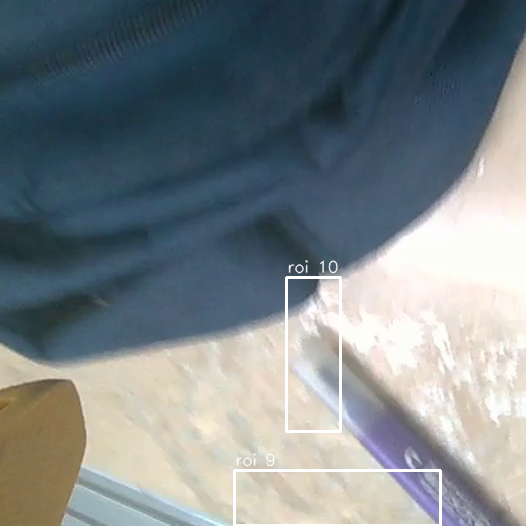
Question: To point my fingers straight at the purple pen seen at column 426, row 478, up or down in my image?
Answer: Down.

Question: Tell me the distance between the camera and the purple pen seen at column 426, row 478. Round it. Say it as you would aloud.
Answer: Eight inches.

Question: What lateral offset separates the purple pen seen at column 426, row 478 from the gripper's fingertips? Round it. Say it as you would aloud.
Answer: One inch to the right.

